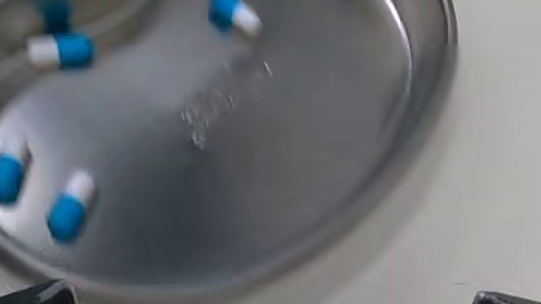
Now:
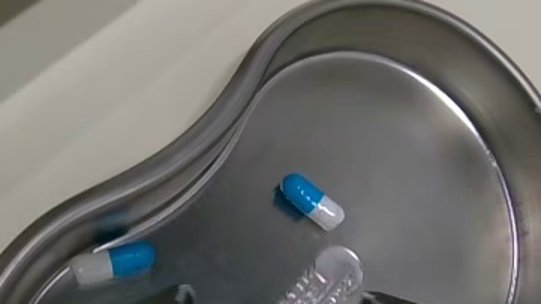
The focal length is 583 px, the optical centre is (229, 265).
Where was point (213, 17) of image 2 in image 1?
out of view
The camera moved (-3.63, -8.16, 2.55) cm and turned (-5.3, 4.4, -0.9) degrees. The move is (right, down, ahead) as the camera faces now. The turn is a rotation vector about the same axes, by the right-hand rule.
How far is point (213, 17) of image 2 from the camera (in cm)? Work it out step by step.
Match in image 1: out of view, so can't triangulate
Depth ≈ 16.6 cm
